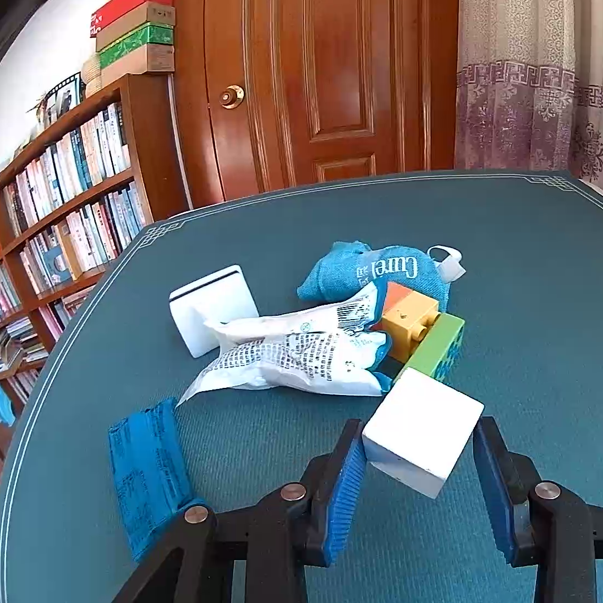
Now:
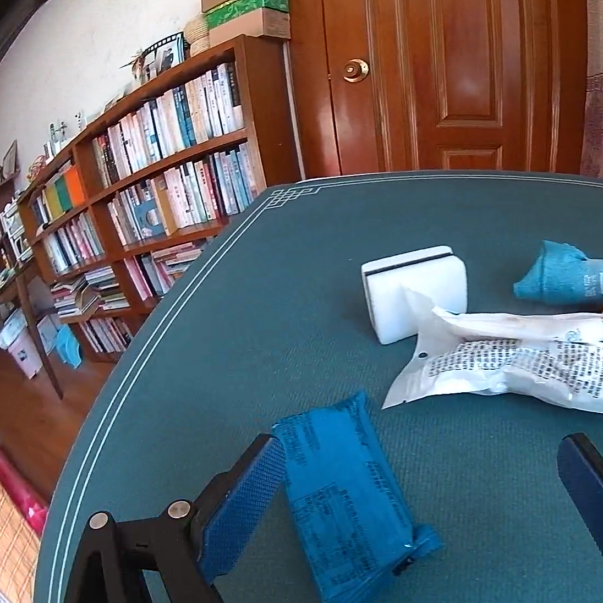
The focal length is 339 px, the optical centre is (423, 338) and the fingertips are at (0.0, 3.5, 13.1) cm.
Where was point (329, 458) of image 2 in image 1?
[136, 449]
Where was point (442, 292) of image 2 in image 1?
[223, 307]
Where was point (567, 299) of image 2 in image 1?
[344, 293]
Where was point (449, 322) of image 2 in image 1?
[219, 331]
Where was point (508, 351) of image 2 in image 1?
[257, 348]
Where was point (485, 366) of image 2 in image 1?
[241, 363]
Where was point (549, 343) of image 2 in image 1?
[289, 336]
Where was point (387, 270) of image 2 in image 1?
[185, 294]
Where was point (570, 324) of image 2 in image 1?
[309, 316]
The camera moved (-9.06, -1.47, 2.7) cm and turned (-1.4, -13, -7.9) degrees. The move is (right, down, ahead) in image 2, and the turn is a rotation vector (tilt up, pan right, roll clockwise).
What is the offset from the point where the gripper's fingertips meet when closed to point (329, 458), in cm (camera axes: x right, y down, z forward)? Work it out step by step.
Same point in image 1: (136, 449)
Lens distortion: too large to triangulate
Estimated depth ≈ 13.5 cm
Right of the camera ≈ -4.0 cm
Down from the camera ≈ 5.2 cm
From the fingertips = (right, down, depth) - fingertips = (-4.0, 5.2, 13.5) - (0.0, 3.5, 13.1) = (-4.0, 1.7, 0.4) cm
Is that point where the fingertips would close? maybe
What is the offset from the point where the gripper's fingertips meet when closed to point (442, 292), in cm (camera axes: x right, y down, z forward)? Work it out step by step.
Same point in image 1: (223, 307)
Lens distortion: too large to triangulate
Estimated depth ≈ 20.3 cm
Right of the camera = (x - centre x) · depth / focal length = (442 - 423) · 20.3 / 339 = 1.1 cm
Down from the camera = (y - centre y) · depth / focal length = (292 - 338) · 20.3 / 339 = -2.8 cm
From the fingertips = (right, down, depth) - fingertips = (1.1, -2.8, 20.3) - (0.0, 3.5, 13.1) = (1.1, -6.3, 7.2) cm
Is that point where the fingertips would close? no
